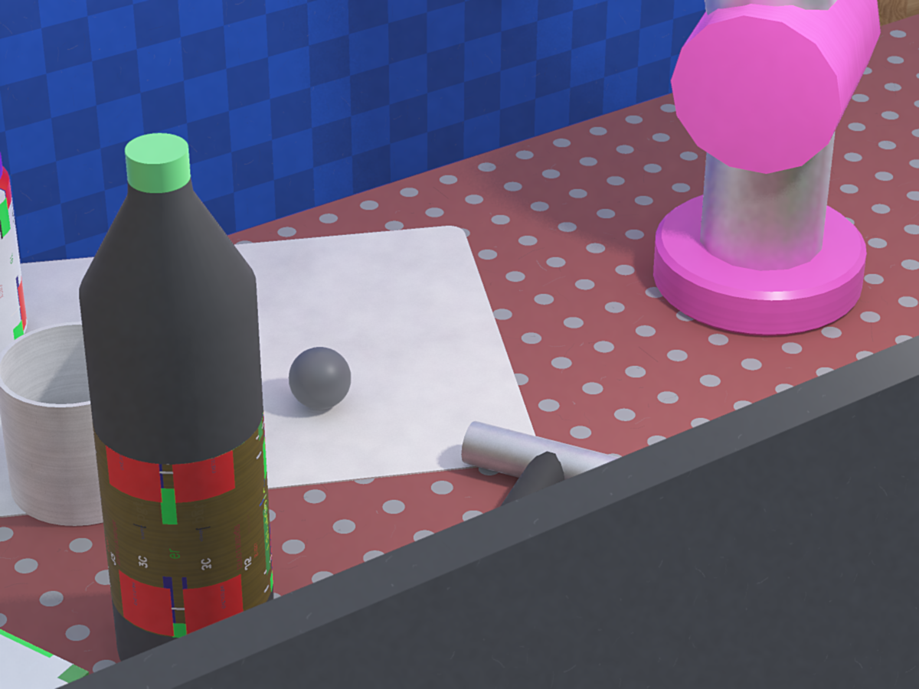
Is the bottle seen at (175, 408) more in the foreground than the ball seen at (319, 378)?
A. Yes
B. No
A. Yes
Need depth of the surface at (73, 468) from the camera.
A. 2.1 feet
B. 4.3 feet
B. 4.3 feet
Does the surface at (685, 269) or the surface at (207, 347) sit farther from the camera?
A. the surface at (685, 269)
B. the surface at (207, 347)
A. the surface at (685, 269)
